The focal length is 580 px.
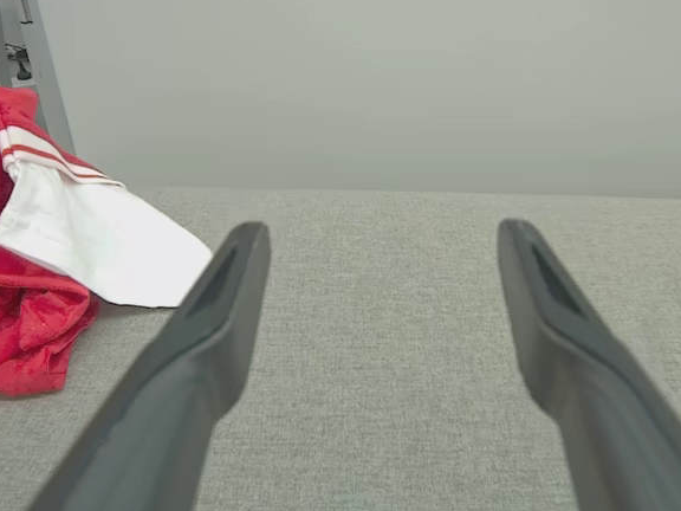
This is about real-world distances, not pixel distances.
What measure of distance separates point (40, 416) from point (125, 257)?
97mm

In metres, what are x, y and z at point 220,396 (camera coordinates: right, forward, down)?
(-0.017, 0.083, 0.019)

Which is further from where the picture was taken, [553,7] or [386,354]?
[553,7]

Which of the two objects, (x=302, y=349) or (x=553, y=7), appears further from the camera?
(x=553, y=7)

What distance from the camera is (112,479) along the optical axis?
6.4cm

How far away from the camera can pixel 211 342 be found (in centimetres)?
8.0

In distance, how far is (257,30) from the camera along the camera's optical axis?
619mm

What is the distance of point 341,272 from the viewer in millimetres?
371

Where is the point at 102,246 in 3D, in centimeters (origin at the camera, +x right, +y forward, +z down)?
(-13.6, 33.4, -0.6)

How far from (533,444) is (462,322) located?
0.081m

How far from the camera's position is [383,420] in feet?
0.916

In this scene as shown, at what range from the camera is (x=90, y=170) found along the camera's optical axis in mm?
369

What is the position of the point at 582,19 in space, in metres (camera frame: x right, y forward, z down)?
(0.254, 0.572, -0.248)

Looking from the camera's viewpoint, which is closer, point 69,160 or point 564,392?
point 564,392

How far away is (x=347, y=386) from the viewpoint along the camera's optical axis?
295 millimetres

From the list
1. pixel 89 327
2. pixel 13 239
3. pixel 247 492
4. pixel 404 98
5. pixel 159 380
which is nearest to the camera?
pixel 159 380

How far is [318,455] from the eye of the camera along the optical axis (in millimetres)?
265

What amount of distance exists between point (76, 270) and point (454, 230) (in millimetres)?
247

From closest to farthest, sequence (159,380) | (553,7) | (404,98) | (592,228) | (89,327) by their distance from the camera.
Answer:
(159,380) → (89,327) → (592,228) → (553,7) → (404,98)

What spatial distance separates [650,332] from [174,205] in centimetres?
34.2

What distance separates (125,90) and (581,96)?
1.749 feet

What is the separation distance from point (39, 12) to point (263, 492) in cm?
62.2

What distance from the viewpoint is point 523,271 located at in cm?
9.1
